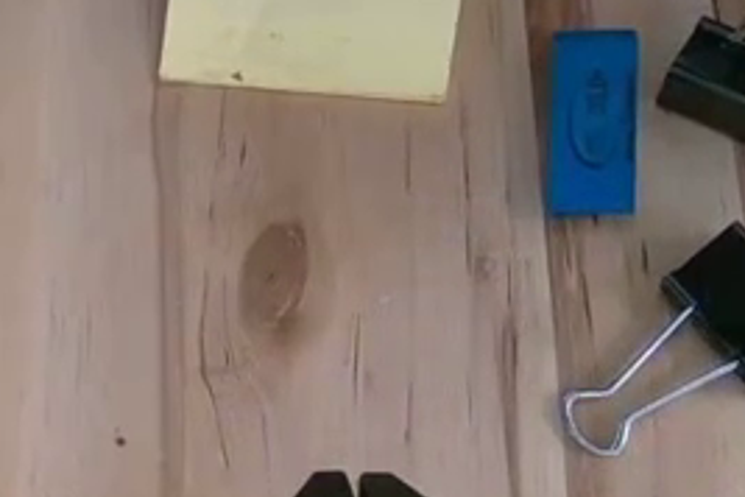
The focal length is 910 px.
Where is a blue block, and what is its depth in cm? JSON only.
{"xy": [592, 118], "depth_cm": 21.0}
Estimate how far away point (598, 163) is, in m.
0.207
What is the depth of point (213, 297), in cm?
22.6
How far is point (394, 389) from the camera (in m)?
0.211
